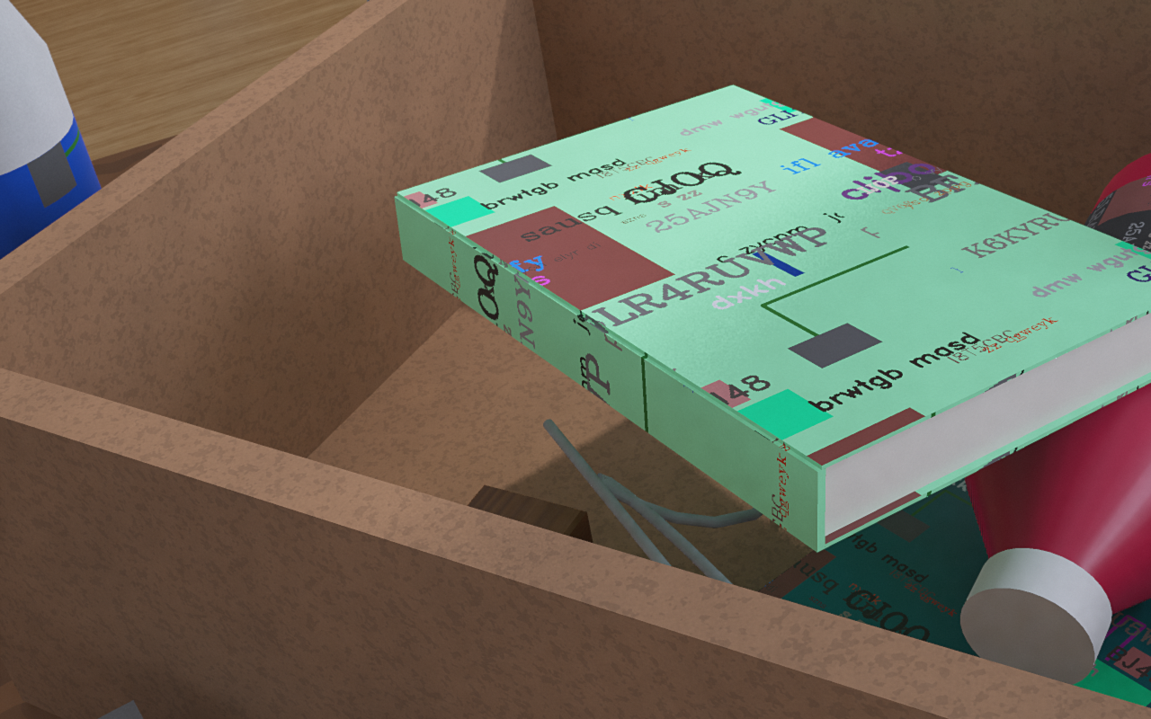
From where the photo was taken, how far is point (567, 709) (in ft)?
0.98

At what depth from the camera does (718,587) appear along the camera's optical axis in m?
0.27

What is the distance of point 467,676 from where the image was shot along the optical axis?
1.020 ft

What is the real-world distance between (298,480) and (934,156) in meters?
0.29

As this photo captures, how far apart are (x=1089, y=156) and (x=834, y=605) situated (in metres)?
0.19

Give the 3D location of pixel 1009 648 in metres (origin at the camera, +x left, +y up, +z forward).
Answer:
(-0.097, -0.065, 0.349)

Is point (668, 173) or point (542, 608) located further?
point (668, 173)

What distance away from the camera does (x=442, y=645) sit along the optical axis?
309 mm

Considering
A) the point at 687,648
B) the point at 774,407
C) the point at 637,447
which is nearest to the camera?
the point at 687,648

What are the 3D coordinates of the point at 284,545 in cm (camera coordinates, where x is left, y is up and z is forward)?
(5.9, -3.8, 31.9)

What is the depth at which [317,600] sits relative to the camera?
1.065 ft

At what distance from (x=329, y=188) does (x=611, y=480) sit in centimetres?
14.5

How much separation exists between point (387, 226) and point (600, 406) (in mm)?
95

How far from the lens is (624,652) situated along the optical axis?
278 mm

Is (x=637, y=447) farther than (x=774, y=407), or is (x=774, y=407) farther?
(x=637, y=447)

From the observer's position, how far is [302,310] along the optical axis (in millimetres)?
498

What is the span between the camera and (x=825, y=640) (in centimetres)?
26.0

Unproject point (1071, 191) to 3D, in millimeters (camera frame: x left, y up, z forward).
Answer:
(-161, 54, 506)

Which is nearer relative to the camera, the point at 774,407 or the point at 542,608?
the point at 542,608

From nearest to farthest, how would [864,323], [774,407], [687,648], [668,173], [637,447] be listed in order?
1. [687,648]
2. [774,407]
3. [864,323]
4. [668,173]
5. [637,447]

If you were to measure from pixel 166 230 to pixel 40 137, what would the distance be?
6.2 cm

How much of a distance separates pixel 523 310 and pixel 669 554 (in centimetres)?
10.6

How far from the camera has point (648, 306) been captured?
1.177ft
